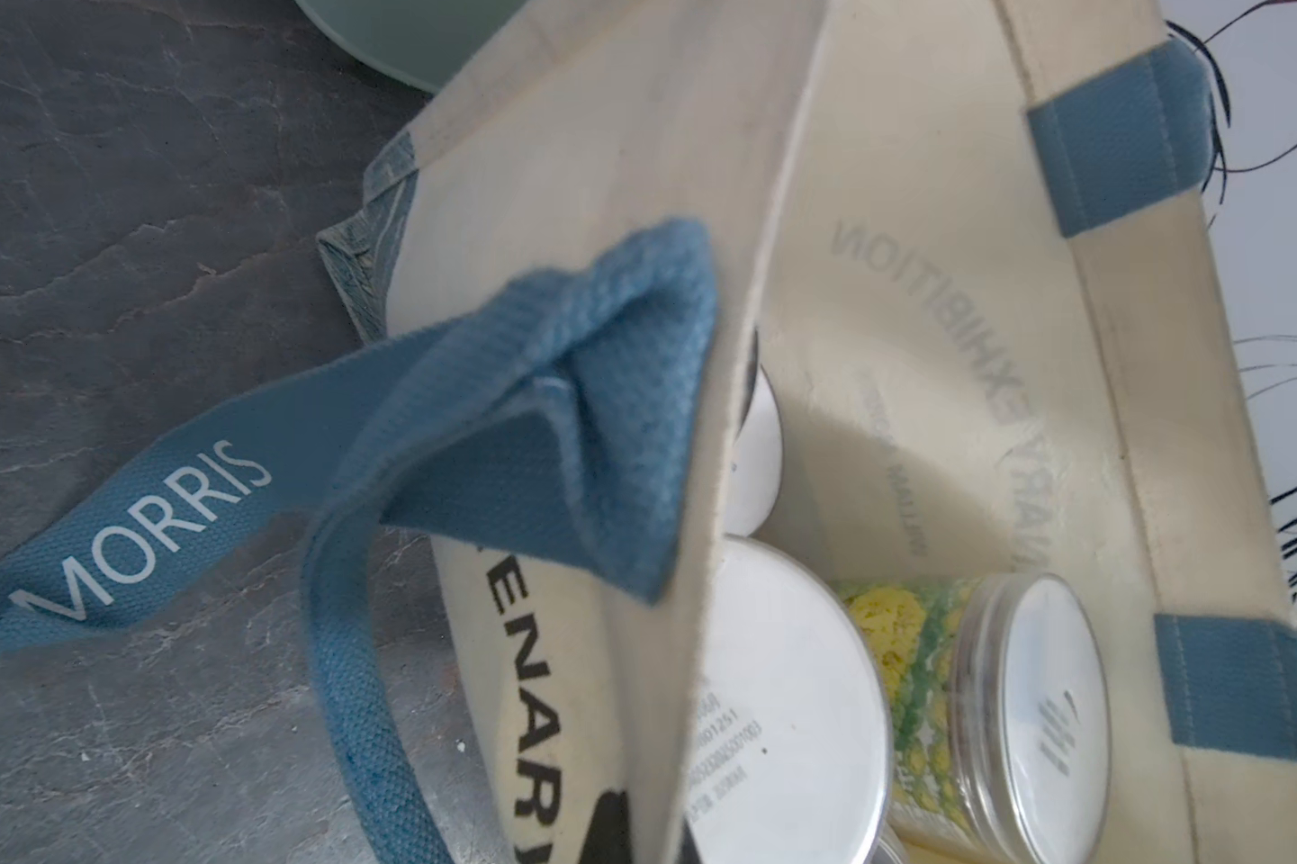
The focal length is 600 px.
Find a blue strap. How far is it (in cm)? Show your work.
Pixel: (1122, 133)
Edge pixels: (1101, 74), (1153, 203)
Size in the image = sqrt((1153 - 1101)^2 + (203 - 74)^2) = 139 px
Real size ≈ 3.8 cm
Depth = focal length * real size / size in the image = 600 * 3.8 / 139 = 16.4 cm
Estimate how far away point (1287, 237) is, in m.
0.52
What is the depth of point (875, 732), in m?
0.14
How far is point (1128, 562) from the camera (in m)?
0.21
